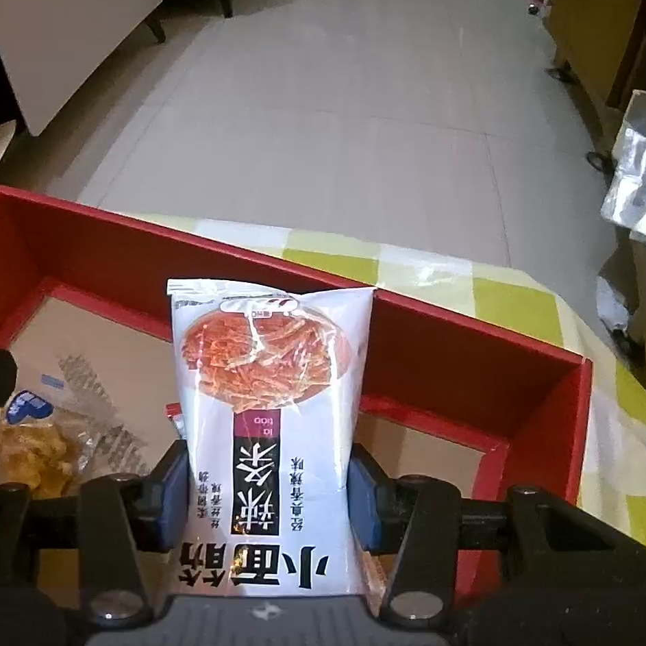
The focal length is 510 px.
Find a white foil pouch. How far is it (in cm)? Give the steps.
Pixel: (270, 364)
Opposite edges: (185, 436), (351, 441)
Apparent size = √((351 − 185)² + (441 − 436)²) = 166 px
True size ≈ 4.5 cm
Depth = focal length × true size ÷ apparent size = 510 × 4.5 ÷ 166 = 13.8 cm
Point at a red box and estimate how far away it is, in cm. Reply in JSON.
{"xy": [472, 383], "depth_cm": 18.9}
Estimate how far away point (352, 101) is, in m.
0.858
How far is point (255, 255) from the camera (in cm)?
18.9
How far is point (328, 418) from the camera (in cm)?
13.5
